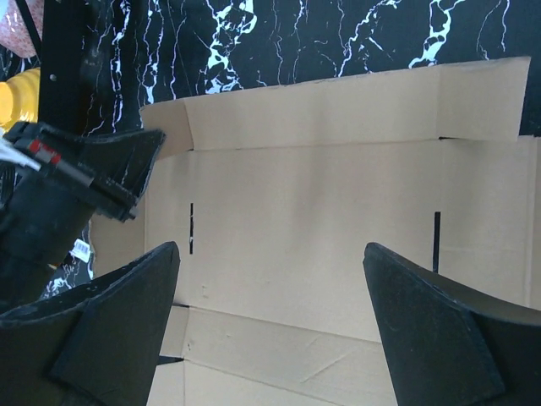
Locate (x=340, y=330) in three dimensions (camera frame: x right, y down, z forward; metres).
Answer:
(0.062, 0.116, 0.309)

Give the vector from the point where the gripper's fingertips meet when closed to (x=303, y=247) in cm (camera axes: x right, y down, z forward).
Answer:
(3.1, 2.0, 17.5)

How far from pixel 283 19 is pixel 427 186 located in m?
0.22

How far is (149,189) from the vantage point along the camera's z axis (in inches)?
16.09

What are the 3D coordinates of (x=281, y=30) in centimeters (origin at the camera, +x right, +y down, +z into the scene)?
(0.8, -17.8, 33.4)

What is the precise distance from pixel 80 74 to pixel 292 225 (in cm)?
38.3

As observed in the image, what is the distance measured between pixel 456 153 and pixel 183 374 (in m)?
0.37

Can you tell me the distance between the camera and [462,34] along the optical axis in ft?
0.88

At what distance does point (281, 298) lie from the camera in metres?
0.33

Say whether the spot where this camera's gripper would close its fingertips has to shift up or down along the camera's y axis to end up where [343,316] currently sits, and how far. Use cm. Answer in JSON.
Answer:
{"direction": "down", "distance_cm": 8.3}

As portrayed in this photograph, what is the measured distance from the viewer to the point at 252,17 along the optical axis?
0.35 metres

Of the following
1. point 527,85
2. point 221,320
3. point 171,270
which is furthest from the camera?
point 221,320

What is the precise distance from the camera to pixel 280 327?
1.099 feet

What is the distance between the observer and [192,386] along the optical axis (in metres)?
0.38

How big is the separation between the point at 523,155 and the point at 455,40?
0.11 m

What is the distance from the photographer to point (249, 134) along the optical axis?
349 mm

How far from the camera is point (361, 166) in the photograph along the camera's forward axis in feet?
0.99

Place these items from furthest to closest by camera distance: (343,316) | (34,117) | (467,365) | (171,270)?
(34,117) → (343,316) → (171,270) → (467,365)

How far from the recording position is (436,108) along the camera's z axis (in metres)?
0.27

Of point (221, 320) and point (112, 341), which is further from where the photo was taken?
point (221, 320)

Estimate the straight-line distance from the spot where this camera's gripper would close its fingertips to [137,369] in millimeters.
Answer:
69

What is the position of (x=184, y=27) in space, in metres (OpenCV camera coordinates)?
(-0.105, -0.211, 0.386)

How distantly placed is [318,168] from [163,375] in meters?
0.31

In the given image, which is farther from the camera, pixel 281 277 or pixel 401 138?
pixel 281 277

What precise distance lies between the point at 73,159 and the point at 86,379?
0.21 m

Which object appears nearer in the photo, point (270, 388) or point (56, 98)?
point (270, 388)

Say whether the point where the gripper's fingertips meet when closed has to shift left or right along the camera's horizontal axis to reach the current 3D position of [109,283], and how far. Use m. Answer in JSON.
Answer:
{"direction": "left", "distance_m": 0.046}
